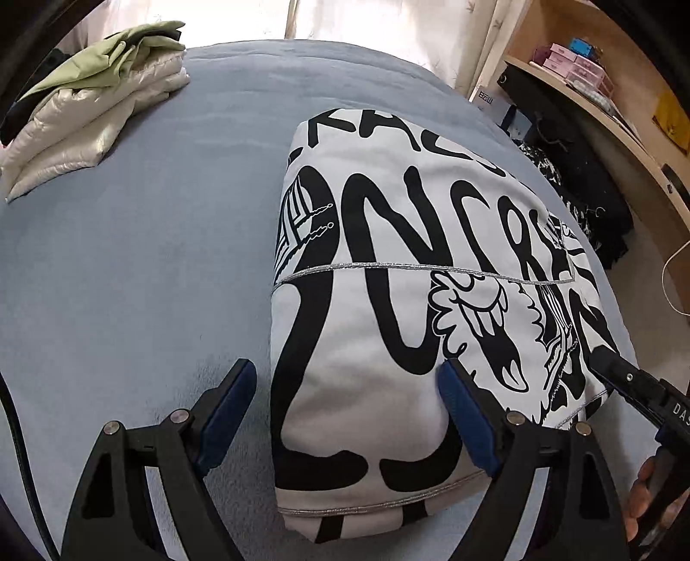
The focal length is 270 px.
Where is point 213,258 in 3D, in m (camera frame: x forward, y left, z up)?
(0.173, 0.094, 0.026)

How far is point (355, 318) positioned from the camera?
4.32 inches

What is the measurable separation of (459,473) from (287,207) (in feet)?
0.551

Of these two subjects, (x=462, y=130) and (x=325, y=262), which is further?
(x=462, y=130)

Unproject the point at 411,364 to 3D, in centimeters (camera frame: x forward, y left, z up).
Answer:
(10.7, -2.8, -3.0)

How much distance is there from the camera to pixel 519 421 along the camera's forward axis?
0.065 m

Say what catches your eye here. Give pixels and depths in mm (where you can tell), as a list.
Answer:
- wooden shelf (629, 140)
- blue bed cover (130, 259): 158 mm

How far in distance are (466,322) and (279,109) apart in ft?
1.195

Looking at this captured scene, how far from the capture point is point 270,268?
0.182m

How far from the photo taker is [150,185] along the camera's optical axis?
19.7 centimetres

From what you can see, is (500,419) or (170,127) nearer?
(500,419)

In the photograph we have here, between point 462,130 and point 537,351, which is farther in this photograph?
point 462,130

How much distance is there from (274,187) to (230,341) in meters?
0.146

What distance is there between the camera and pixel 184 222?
0.598 feet

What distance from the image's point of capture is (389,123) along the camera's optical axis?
0.610 feet

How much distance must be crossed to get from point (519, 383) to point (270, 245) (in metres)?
0.191

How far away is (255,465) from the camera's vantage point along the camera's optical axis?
0.120 m

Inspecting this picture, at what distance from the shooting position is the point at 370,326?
110mm
